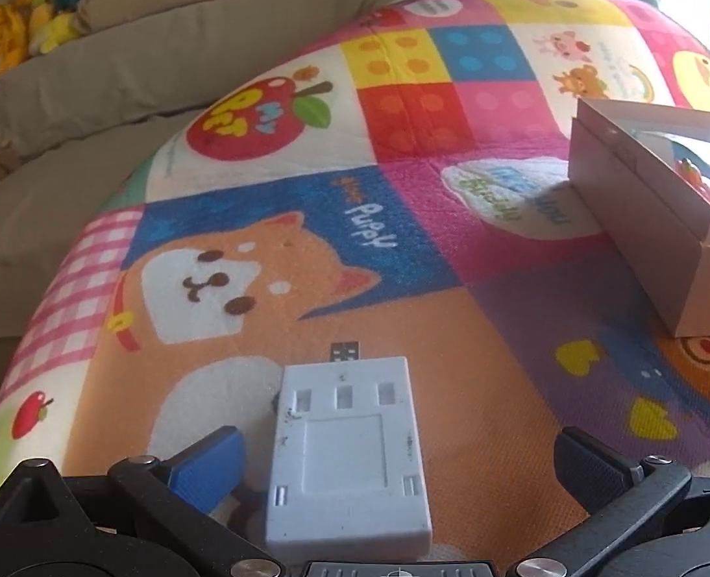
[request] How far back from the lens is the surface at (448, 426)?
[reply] About 17.5 cm
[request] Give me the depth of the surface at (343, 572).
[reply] About 6.0 cm
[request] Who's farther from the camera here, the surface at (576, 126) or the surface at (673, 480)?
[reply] The surface at (576, 126)
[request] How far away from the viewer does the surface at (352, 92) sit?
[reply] About 44.0 cm
